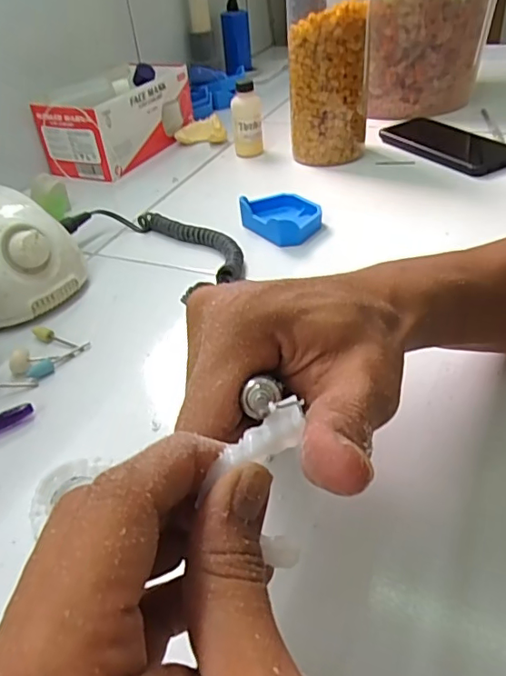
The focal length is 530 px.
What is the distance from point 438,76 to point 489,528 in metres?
0.640

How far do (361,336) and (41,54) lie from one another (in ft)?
2.940

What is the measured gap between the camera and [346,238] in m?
0.615

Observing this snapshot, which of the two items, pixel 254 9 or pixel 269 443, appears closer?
pixel 269 443

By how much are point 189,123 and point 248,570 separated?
2.366ft

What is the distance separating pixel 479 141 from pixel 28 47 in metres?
0.714

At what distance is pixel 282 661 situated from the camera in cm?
12.9

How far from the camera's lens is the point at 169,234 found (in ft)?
1.699

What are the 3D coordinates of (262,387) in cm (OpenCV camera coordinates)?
(0.4, 1.8, 19.2)

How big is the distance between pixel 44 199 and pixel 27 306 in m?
0.214

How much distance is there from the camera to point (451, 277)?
0.259 metres

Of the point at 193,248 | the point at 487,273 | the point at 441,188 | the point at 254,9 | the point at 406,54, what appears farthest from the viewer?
the point at 254,9

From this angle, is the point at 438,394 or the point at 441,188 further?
the point at 441,188

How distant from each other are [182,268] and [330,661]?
34.0 centimetres

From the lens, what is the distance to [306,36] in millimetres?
552

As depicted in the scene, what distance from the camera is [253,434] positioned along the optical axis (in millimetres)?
164

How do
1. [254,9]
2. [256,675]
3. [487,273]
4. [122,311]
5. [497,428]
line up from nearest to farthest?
[256,675]
[487,273]
[497,428]
[122,311]
[254,9]

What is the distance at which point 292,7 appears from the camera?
21.78 inches

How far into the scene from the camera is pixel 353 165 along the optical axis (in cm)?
61.6

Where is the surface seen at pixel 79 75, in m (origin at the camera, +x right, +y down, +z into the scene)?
(-0.296, -0.447, 0.903)

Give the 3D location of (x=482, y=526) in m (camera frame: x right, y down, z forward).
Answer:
(0.115, 0.094, 0.265)

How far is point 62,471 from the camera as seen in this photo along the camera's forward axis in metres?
0.295
